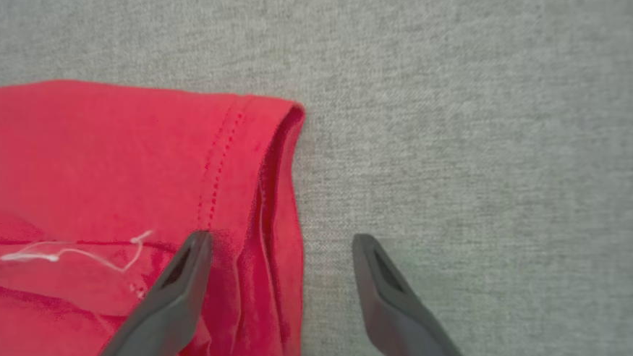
Question: Could you check if the spot at (x=90, y=288) is closer to the camera than 3 inches?
Answer: nope

Question: Okay, how far behind the spot at (x=144, y=319) does the spot at (x=21, y=153) sit? Reply in plain English.
Answer: Around 2.2 inches, I think.

Question: How much distance lies between the spot at (x=604, y=242) and the spot at (x=419, y=2), point to point? Reply in plain English.
Answer: About 3.4 inches, straight-line.

Question: Along the viewing direction, how far away is the spot at (x=604, y=242)? Reply in plain English.
Answer: Somewhere near 4.1 inches.

